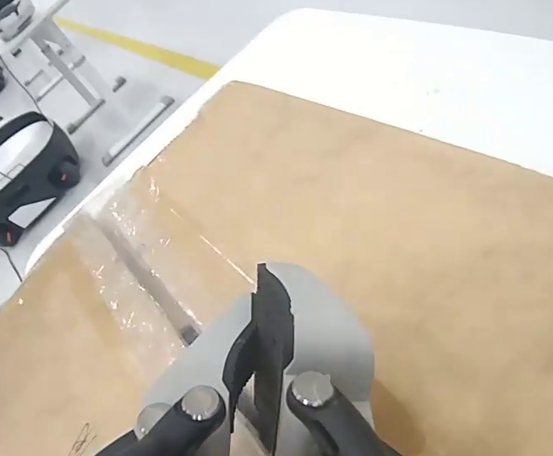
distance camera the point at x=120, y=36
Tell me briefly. 313.5 cm, roughly.
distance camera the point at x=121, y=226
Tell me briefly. 21.9 cm, roughly.
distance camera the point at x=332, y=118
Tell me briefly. 19.3 cm, roughly.
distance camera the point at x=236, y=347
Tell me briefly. 9.9 cm, roughly.
